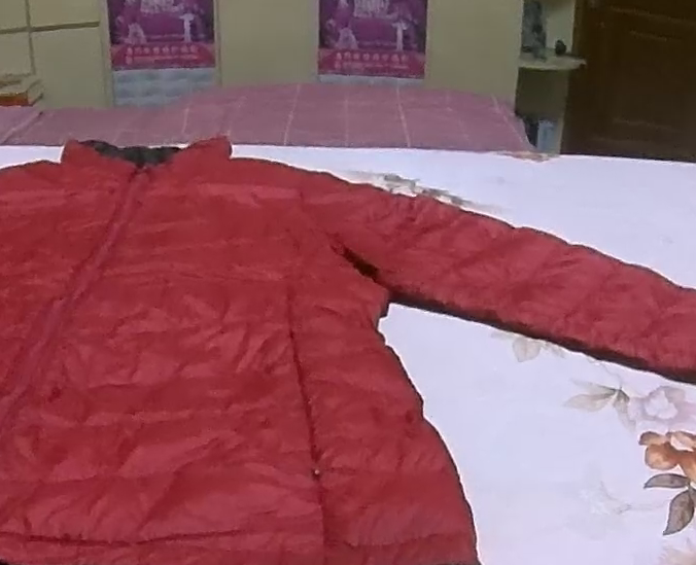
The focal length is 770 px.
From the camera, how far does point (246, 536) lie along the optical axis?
32.9cm

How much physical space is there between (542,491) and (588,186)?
55.3 cm

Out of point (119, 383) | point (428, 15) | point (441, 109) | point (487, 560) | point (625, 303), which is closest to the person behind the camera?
point (487, 560)

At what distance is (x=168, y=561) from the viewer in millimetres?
309

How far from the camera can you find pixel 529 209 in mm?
783

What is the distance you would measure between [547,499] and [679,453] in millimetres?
102

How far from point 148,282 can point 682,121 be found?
3220 mm

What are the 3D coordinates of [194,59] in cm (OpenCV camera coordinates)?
(-52.8, -81.2, 267.6)

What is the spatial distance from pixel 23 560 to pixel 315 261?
35.4 cm

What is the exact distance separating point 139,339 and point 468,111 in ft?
5.990

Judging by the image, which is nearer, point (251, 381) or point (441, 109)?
point (251, 381)

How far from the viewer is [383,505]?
351mm

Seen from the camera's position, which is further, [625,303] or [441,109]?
[441,109]

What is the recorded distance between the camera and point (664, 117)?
10.485ft

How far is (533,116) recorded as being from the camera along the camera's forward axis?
3.125 m

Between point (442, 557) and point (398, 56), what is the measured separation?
2.565 meters

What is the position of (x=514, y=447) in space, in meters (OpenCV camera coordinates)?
(0.096, 0.091, 0.427)

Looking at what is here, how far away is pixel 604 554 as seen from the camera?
0.349 meters

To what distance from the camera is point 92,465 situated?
0.361 metres

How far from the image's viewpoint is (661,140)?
3241 millimetres

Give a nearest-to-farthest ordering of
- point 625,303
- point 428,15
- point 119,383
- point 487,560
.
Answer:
point 487,560 < point 119,383 < point 625,303 < point 428,15

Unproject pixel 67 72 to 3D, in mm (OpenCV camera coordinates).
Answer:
(-999, -798, 2655)

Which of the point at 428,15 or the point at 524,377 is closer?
the point at 524,377
